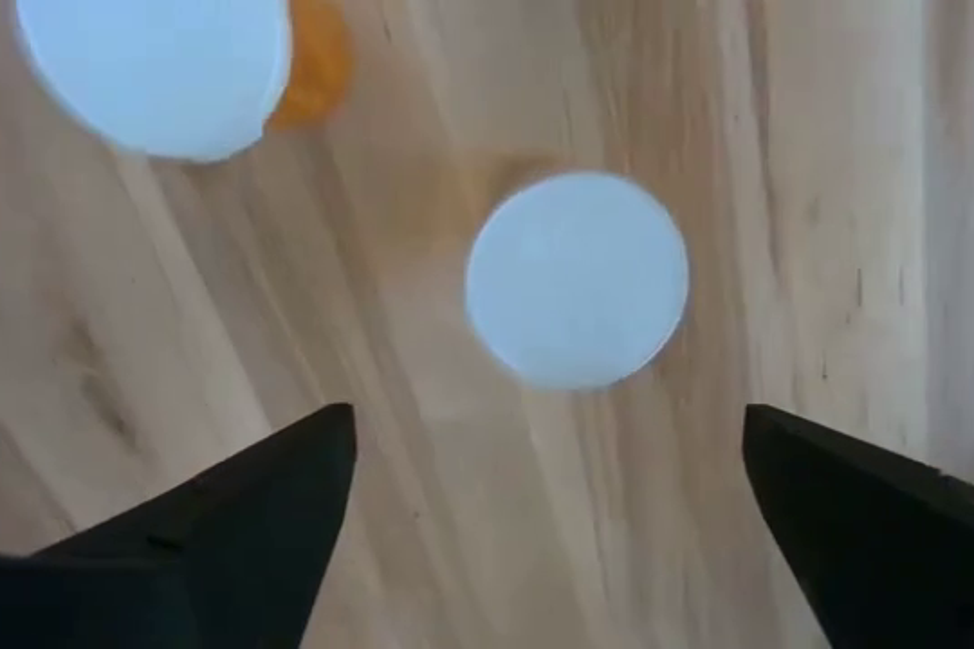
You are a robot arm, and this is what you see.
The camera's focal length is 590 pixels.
find the forward offset of the round white cap from the fingertips along the approach axis
Answer in a sentence. The fingertips would come level with the round white cap after a forward move of 0.6 inches.
how far is the round white cap off the gripper centerline, left or right? Answer in a sentence. The horizontal offset in the image from the tool tip to the round white cap is 0.2 inches to the right.
vertical offset, wrist-cam image, gripper line to the round white cap
Answer in a sentence. The gripper's vertical error to the round white cap, expressed in its own frame, is 0.9 inches up.
